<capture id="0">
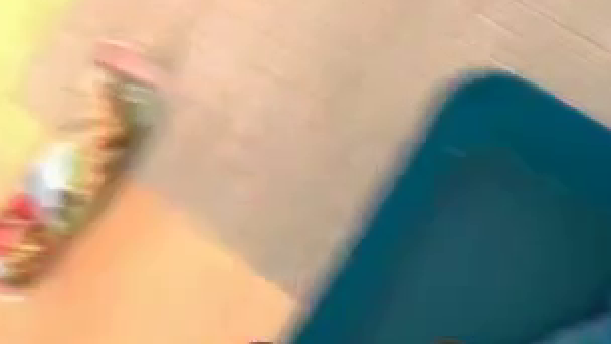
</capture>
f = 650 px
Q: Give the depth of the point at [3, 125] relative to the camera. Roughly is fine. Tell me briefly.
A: Depth: 32 cm.
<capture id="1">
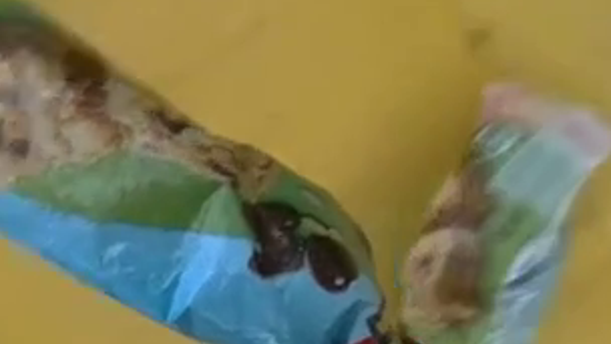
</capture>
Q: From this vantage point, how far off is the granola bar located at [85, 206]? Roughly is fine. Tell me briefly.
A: 8 cm.
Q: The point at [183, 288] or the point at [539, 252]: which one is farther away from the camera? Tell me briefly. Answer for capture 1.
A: Looks like the point at [539, 252].
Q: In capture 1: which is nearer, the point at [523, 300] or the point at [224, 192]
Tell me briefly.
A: Should be the point at [224, 192].
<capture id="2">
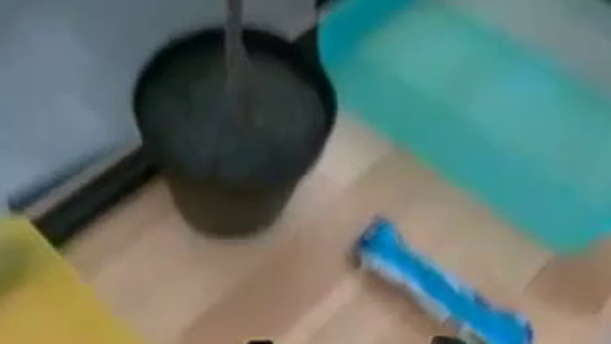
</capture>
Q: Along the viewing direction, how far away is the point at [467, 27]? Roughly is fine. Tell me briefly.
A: Looks like 61 cm.
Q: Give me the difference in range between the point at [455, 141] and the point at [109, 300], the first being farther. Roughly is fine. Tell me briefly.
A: About 6 cm further away.
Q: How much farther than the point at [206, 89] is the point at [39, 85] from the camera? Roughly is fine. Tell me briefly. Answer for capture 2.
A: I'd say 119 cm.
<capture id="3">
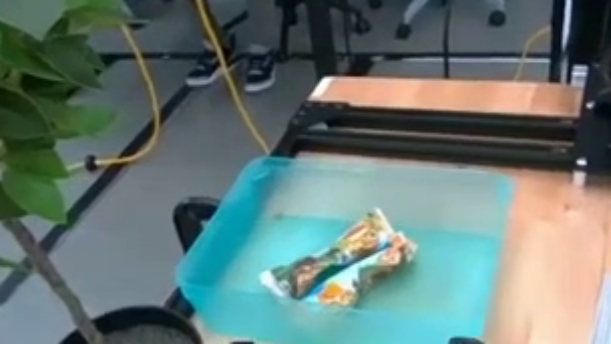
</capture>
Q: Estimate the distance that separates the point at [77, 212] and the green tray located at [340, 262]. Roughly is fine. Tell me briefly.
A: 194 cm or so.
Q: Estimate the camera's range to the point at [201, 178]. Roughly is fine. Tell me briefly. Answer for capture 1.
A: The depth is 8 cm.
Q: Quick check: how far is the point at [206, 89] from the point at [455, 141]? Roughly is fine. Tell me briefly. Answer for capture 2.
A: That's roughly 18 cm.
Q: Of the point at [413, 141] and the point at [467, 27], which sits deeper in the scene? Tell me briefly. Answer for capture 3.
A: The point at [467, 27] is deeper.
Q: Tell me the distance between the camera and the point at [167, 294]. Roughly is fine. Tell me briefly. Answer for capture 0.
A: Somewhere near 29 cm.
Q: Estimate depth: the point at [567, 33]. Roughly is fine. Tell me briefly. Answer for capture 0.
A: Depth: 28 cm.
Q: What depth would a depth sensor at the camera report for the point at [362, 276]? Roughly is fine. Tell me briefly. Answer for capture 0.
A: Approximately 27 cm.
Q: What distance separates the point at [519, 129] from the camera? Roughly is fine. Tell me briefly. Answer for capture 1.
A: Its depth is about 16 cm.
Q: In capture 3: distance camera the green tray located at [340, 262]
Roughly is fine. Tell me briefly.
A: About 59 cm.
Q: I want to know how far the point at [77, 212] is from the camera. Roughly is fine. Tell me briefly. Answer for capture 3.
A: Close to 233 cm.
